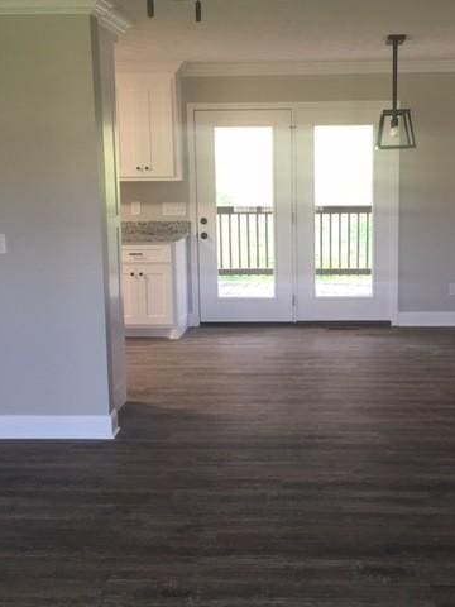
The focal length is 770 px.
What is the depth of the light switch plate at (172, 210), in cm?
724.6
